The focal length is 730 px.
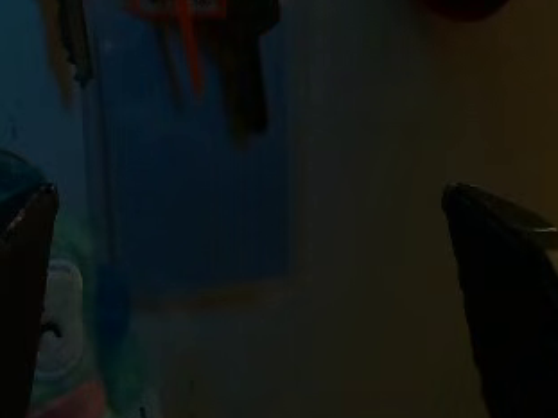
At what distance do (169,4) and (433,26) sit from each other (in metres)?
0.126

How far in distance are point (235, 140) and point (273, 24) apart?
0.035 m

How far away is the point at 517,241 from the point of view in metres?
0.095

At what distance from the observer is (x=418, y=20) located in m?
0.267

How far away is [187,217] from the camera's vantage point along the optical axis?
20.8 centimetres

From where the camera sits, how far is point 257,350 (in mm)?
247

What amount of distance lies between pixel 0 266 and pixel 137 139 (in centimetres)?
10.7

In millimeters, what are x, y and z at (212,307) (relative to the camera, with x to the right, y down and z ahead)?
(-21, 30, 229)

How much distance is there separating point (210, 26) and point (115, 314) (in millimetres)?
77

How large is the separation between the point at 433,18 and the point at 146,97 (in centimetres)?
13.1

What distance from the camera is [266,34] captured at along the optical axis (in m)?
0.191

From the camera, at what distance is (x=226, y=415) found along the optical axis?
244 millimetres

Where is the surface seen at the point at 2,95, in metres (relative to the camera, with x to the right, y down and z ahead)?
(-0.066, -0.027, 0.167)

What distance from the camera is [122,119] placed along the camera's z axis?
0.617ft

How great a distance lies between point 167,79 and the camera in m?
0.190

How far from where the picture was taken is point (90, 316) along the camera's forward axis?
163 mm

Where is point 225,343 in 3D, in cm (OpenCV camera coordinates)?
(-1.7, 4.2, 23.6)
